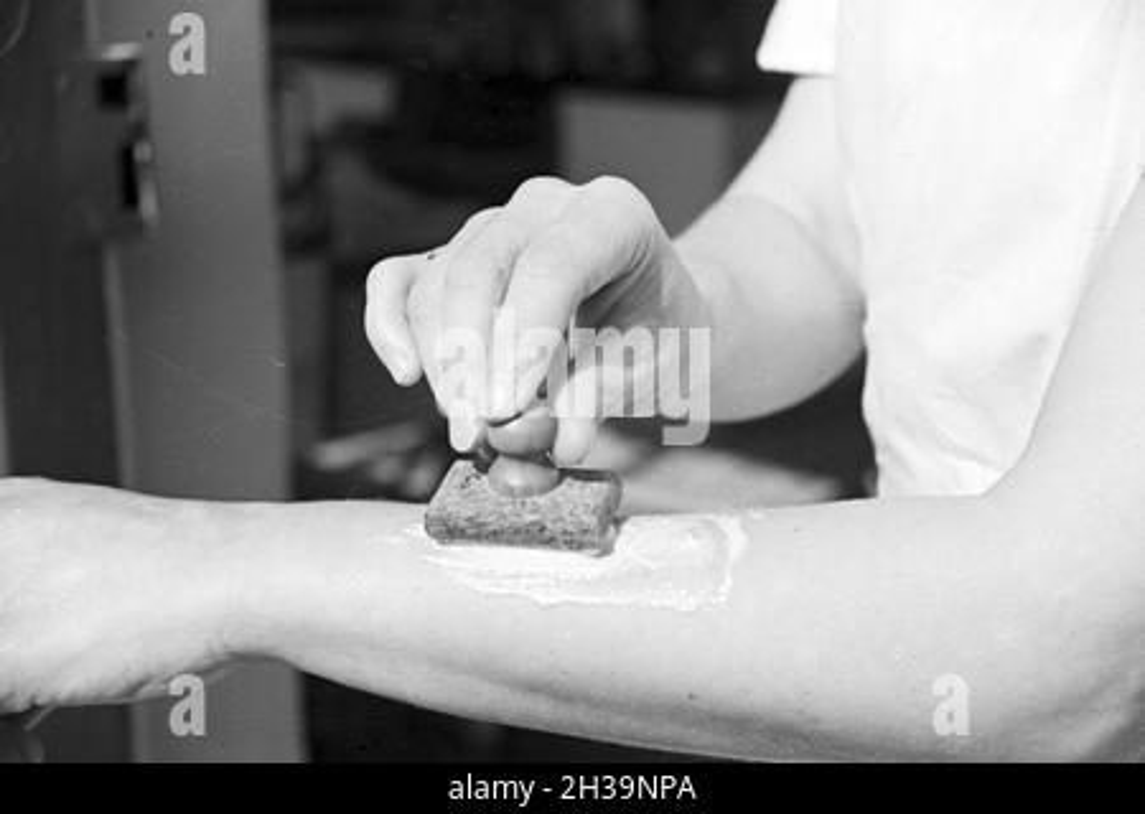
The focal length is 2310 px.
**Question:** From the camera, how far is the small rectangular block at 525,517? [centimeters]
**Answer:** ~68.4 cm

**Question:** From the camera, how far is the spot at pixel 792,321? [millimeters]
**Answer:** ~889 mm

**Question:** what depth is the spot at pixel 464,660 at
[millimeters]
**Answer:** ~689 mm

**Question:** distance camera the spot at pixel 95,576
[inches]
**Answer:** ~27.9 in

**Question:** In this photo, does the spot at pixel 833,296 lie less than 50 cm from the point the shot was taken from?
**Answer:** Nope

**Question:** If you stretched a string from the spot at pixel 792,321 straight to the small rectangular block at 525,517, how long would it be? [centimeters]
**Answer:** ~23.6 cm

